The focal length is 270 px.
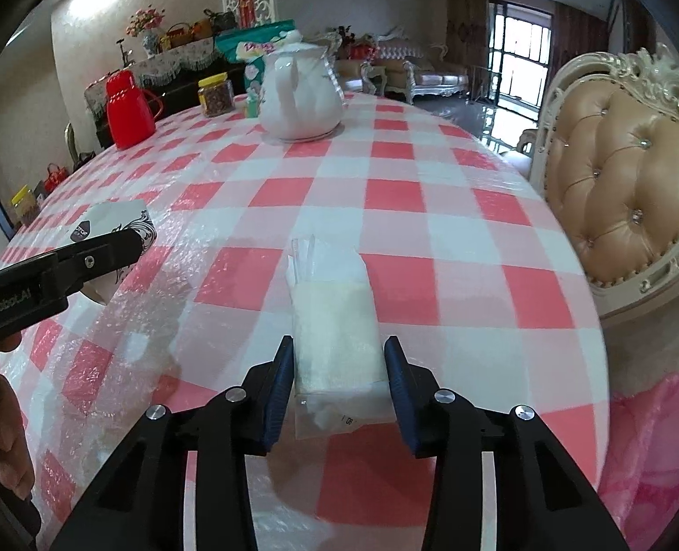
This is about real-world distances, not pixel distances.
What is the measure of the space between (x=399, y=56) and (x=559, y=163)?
4.27 meters

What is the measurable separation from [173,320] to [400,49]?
4.80 metres

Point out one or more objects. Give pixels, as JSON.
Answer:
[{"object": "clear plastic packet", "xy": [334, 304]}, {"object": "tan padded chair", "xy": [620, 185]}]

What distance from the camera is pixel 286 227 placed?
0.739 ft

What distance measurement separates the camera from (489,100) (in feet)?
12.33

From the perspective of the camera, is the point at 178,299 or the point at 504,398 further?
the point at 178,299

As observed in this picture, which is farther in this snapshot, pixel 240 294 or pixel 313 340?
pixel 240 294

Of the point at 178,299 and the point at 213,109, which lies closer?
the point at 178,299

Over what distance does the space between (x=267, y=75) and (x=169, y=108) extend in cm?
219.1

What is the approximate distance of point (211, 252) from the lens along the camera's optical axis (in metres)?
0.21

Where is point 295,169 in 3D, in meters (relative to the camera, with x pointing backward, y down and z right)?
(-0.299, -0.125, -0.052)

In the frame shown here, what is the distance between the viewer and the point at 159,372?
0.459ft

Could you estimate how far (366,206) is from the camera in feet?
0.79

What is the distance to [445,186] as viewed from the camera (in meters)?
0.26

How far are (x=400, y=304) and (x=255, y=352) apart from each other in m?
0.09

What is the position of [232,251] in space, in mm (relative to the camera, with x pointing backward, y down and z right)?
(-210, -19, -87)

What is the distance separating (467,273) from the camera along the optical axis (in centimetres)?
18.1

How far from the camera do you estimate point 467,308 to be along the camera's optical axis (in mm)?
161
